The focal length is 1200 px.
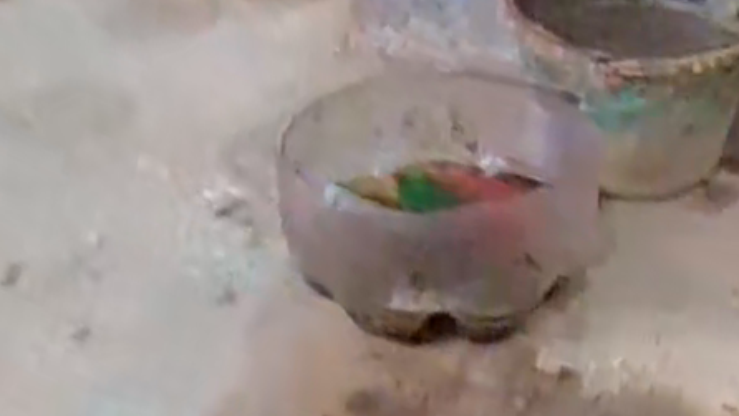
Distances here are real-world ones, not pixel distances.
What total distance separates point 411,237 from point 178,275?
24.1 centimetres

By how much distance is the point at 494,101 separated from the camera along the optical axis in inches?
39.40

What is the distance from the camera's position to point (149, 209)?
108.9 cm

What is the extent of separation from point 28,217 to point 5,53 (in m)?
0.396

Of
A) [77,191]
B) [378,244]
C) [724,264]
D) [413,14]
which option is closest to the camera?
[378,244]

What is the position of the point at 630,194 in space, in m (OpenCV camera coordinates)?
(0.226, -0.011, 1.026)

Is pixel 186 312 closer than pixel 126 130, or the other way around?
pixel 186 312

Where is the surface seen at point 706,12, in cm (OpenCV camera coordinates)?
(31.4, -18.2, 109.8)

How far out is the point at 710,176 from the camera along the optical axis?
102.4cm

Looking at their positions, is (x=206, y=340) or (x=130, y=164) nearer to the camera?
(x=206, y=340)

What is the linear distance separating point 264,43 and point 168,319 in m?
0.518

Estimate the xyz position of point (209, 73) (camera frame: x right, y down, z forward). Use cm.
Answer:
(-18.0, -15.2, 136.8)

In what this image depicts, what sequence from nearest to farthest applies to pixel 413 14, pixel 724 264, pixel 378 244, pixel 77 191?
pixel 378 244 → pixel 724 264 → pixel 77 191 → pixel 413 14

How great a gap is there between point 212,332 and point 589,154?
1.143 feet

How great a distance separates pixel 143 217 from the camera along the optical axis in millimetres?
1078

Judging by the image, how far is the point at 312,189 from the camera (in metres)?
0.930

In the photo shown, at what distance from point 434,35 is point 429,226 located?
1.442 ft

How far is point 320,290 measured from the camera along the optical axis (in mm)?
923

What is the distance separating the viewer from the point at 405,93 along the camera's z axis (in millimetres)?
1009

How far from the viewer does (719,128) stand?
1.001m

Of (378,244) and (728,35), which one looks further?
(728,35)

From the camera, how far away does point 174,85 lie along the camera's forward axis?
136.3cm

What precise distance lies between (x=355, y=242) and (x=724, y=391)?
0.930 ft
